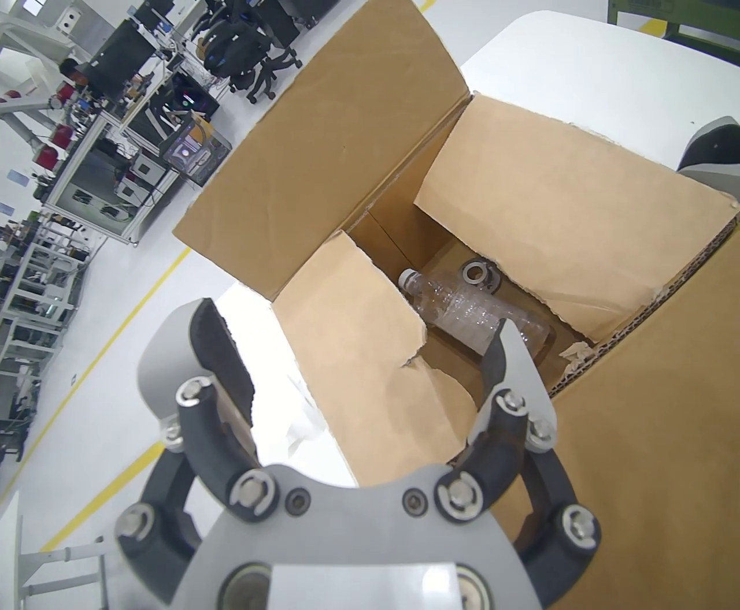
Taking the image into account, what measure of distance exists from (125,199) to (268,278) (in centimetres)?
350.8

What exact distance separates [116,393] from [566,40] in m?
3.08

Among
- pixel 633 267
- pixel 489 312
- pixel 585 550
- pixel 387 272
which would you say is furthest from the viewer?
pixel 387 272

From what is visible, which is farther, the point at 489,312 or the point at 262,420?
the point at 262,420

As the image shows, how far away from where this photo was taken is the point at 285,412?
45.4 cm

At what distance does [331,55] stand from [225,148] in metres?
2.83

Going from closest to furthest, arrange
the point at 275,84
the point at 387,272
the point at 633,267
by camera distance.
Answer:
the point at 633,267 → the point at 387,272 → the point at 275,84

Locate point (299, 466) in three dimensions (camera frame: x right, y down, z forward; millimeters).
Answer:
(-90, 239, 408)

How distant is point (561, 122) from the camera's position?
0.694ft

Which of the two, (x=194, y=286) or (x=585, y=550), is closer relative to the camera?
(x=585, y=550)

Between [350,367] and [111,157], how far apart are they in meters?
4.04

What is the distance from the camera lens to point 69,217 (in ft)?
8.46

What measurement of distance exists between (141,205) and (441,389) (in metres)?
3.70

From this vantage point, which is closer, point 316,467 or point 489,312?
point 489,312

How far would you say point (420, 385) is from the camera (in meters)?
0.20

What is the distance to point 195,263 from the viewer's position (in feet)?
7.03

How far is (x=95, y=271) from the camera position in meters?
3.63

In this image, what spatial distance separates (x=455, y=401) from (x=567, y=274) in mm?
128

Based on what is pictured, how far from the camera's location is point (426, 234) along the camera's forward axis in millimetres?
364

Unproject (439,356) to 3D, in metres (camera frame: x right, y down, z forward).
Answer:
(0.102, 0.063, 0.354)

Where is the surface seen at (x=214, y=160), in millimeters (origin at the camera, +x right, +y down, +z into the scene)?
(-1349, -1369, 2490)

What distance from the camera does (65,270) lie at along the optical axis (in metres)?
3.74

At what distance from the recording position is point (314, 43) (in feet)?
8.31
